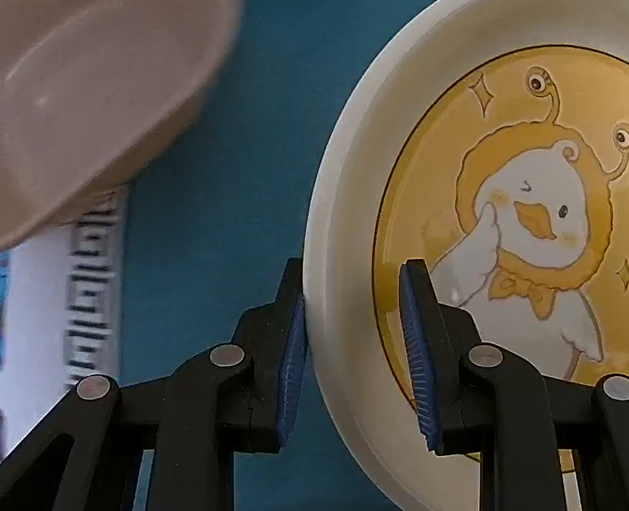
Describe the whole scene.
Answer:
A black two-fingered gripper with blue pads is positioned at the edge of a round cream dish with a yellow cartoon duck picture. The dish rests on a blue surface, and a plain pinkish-brown container is partly visible at the upper left. Below that container is part of a white item with a black geometric border.
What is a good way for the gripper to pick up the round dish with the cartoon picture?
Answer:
Pinch it gently by the rim
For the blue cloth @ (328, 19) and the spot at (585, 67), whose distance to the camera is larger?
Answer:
the blue cloth @ (328, 19)
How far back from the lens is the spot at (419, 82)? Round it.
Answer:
approx. 12 cm
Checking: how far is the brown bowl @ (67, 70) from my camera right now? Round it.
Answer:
approx. 19 cm
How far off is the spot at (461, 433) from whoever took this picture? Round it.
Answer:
approx. 7 cm
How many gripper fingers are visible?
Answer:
Two
